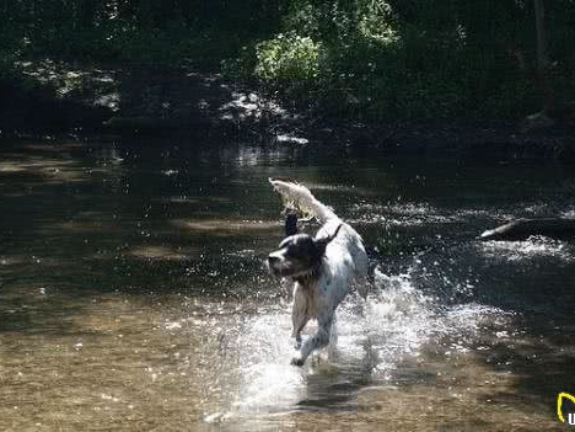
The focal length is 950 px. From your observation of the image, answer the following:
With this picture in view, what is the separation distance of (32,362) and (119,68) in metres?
19.3

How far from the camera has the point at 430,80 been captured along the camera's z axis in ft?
74.0

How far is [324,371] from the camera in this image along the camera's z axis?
715 cm

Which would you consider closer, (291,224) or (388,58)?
(291,224)

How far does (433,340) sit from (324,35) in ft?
63.0

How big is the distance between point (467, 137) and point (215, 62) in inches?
332

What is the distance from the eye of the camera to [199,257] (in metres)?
10.7

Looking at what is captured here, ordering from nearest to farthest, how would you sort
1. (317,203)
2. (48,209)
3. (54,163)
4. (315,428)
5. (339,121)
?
(315,428) < (317,203) < (48,209) < (54,163) < (339,121)

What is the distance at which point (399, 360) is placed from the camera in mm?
7327

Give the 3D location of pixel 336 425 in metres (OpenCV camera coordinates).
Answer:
(0.31, 1.32, 6.00)

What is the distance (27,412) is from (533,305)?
15.7 ft

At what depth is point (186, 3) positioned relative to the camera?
30.5 m

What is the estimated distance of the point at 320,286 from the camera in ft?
23.6

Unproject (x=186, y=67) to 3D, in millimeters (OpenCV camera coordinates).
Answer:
(-2761, -4052, 25913)

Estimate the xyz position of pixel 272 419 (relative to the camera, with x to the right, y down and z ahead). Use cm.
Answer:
(-10, 131, 612)

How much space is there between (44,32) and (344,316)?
21.8 meters

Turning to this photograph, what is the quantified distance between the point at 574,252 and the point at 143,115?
14.3 meters

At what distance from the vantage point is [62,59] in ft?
85.1

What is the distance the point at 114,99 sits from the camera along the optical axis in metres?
23.7

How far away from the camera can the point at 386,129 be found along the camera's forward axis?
21.4 meters

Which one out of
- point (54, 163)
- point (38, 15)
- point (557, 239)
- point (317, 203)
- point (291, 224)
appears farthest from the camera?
point (38, 15)

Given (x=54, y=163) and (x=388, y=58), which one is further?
(x=388, y=58)

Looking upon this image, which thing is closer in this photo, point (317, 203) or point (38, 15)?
point (317, 203)
